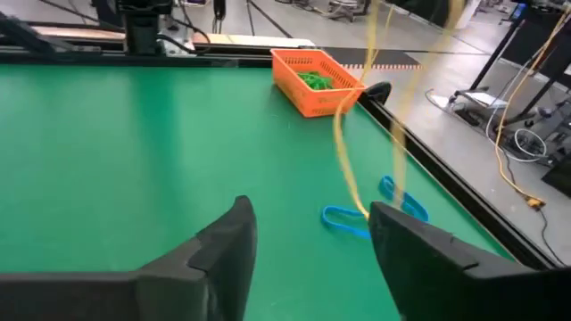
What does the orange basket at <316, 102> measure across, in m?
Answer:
Somewhere near 0.173 m.
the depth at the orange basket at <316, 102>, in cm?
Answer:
It's 45.1 cm away.
